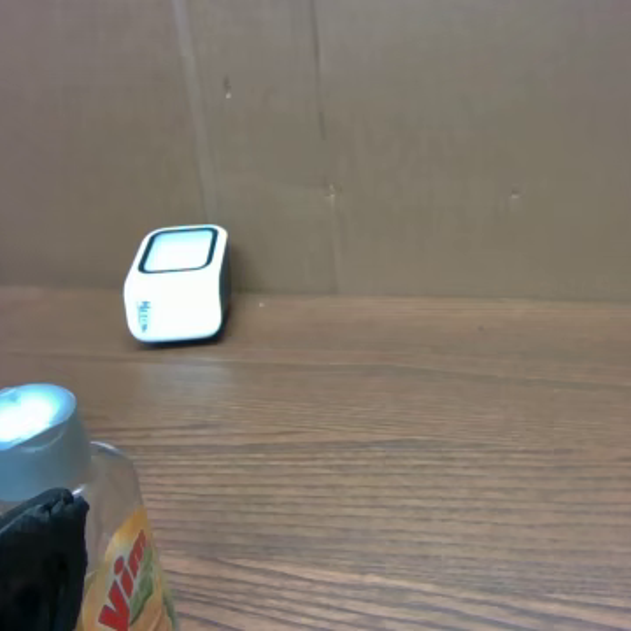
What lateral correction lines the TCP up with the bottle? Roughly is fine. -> 104 mm left
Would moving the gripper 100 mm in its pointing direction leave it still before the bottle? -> nope
